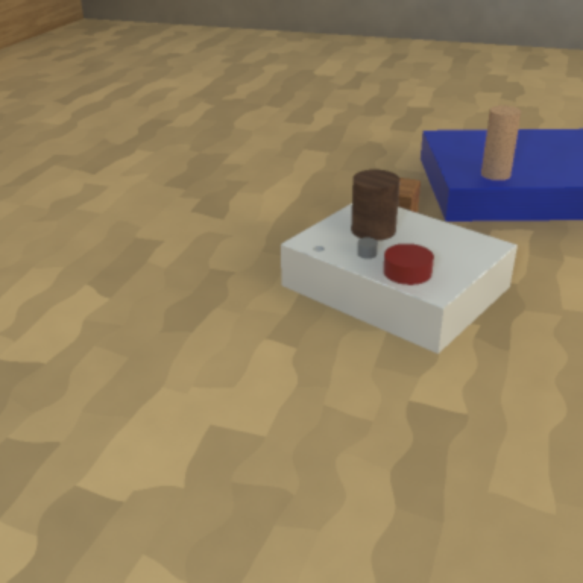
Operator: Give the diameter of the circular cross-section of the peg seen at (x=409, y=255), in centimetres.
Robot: 3
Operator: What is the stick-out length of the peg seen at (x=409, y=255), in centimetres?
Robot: 1
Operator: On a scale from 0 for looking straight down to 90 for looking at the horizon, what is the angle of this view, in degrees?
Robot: 58
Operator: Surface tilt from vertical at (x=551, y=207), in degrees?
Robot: 0
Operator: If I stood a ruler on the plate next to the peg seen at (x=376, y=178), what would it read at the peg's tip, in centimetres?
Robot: 3
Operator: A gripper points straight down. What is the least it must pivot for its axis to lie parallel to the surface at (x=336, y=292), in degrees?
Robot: 0
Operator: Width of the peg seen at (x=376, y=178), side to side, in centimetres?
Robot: 3
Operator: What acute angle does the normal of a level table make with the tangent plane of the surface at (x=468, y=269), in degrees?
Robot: 90
